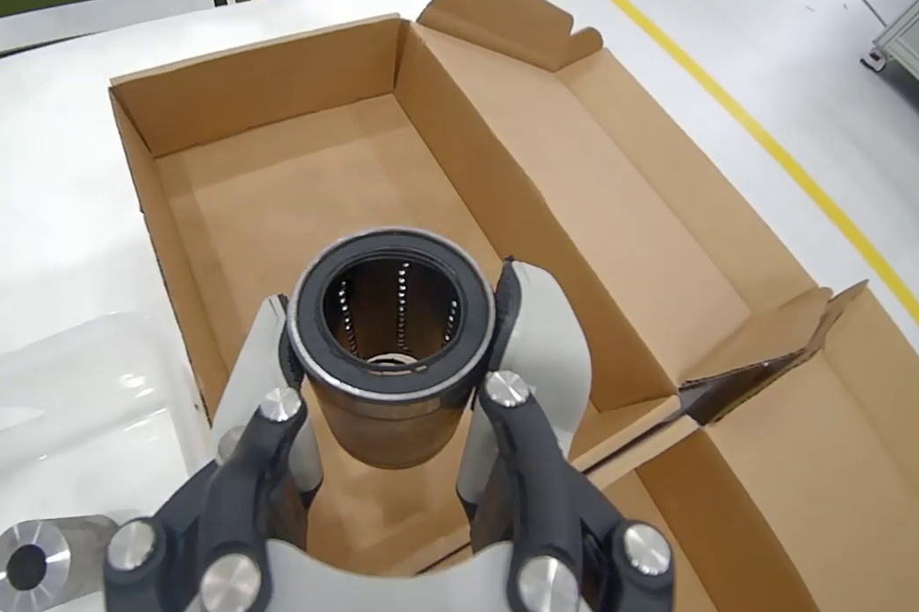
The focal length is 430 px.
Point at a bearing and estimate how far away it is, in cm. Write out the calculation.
Position in the image: (388, 416)
Edge pixels: (312, 384), (494, 299)
Apparent size = sqrt((494 - 312)**2 + (384 - 299)**2) = 201 px
Actual size ~ 5.1 cm
Distance from the camera = focal length * actual size / apparent size = 430 * 5.1 / 201 = 10.9 cm
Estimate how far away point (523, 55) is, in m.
0.39
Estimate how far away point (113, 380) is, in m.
0.25
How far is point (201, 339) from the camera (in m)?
0.22
